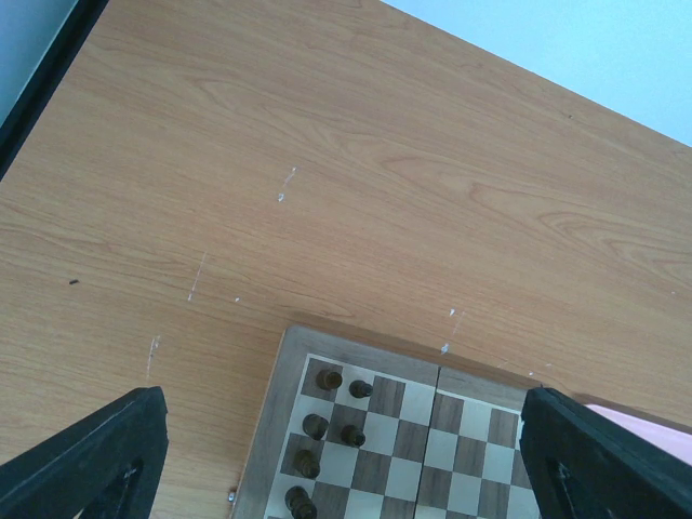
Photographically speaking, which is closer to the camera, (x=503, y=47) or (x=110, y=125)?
(x=110, y=125)

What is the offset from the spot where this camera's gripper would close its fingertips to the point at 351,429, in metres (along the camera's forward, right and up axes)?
(0.249, 0.007, -0.103)

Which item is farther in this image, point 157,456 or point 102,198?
point 102,198

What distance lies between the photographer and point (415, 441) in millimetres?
362

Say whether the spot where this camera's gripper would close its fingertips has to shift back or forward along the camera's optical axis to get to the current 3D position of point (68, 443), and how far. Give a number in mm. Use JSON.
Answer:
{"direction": "back", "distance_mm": 29}

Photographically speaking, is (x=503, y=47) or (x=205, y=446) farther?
(x=503, y=47)

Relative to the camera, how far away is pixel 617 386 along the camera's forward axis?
1.509 ft

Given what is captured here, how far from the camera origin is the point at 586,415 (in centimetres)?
7.6

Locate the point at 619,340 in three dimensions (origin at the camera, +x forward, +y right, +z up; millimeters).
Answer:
(475, 314, -89)

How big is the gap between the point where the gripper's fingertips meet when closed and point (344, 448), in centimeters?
27.7

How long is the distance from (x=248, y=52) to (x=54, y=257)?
0.273 metres

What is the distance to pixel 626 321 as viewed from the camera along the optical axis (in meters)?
0.484

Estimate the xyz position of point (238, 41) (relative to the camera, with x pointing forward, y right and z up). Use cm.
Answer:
(43.9, -10.8, 23.0)

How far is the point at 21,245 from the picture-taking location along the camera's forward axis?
1.118 ft

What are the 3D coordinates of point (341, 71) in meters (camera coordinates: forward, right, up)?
(0.463, -0.001, 0.208)

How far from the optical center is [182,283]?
1.202 ft

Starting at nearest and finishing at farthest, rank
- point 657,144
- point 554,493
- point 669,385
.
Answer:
point 554,493
point 669,385
point 657,144

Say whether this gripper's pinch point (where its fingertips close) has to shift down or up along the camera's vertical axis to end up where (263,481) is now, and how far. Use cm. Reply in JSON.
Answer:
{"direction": "down", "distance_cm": 13.6}

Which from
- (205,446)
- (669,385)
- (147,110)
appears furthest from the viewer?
(669,385)

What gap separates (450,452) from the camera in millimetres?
368

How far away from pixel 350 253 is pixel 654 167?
449mm

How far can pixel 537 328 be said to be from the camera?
0.450 meters

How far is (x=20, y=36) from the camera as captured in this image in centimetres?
39.4

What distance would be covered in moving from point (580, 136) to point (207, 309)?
19.54 inches

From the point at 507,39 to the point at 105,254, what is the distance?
1.665 feet

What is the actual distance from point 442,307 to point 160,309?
0.264m

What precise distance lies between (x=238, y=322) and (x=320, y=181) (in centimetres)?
16.0
